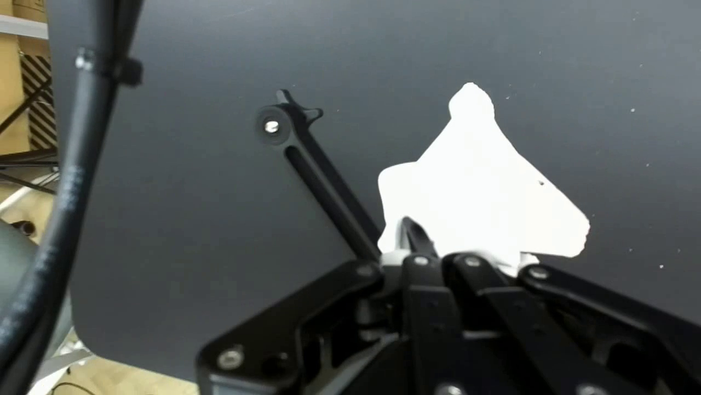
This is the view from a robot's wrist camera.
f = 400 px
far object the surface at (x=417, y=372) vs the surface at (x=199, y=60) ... The surface at (x=199, y=60)
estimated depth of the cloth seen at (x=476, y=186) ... 0.184 m
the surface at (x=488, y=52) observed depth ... 0.423 m
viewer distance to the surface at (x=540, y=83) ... 0.420 m
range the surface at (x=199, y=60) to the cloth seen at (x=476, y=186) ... 0.426 m
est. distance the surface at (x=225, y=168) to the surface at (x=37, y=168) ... 1.296 m
